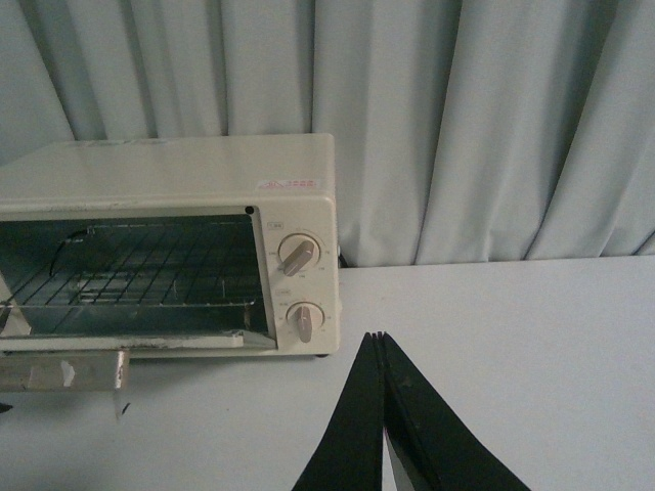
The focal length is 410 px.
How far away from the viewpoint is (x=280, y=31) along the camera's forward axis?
0.444 metres

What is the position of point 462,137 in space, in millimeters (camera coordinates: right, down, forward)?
(161, -136, 489)

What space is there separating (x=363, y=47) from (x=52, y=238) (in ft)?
1.397

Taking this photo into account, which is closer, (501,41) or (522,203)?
(501,41)

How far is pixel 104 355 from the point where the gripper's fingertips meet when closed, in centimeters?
25.6

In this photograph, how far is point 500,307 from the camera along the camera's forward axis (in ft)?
1.743

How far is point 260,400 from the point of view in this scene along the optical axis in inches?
16.26

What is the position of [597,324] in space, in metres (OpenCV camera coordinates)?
(0.332, 0.092, 0.498)

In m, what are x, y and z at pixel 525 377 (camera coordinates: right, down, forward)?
(0.211, 0.136, 0.432)

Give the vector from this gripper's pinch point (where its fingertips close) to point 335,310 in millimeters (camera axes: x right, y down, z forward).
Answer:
(-1, 35, 294)

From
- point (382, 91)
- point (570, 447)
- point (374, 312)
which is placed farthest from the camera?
point (374, 312)

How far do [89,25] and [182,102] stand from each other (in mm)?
119

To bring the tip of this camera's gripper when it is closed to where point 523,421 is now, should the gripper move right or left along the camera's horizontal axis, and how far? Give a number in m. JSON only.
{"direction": "right", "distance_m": 0.179}

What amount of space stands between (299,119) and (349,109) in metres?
0.065

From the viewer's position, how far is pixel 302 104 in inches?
19.60

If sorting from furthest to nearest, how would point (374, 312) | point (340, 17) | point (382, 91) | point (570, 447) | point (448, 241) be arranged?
point (448, 241) → point (374, 312) → point (382, 91) → point (340, 17) → point (570, 447)

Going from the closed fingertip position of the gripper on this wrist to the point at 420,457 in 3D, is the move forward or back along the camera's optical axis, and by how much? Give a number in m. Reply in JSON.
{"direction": "back", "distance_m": 0.036}

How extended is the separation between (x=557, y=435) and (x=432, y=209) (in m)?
0.300

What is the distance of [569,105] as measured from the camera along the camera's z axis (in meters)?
0.490

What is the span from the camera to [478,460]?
2.41 inches

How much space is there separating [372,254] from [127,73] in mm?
393

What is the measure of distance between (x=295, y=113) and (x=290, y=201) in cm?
20.8

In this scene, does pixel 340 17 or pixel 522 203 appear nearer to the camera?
pixel 340 17

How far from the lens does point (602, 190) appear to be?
1.745 ft

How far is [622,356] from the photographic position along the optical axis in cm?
45.4

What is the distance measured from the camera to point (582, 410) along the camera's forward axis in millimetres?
394

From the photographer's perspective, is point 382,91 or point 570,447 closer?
point 570,447
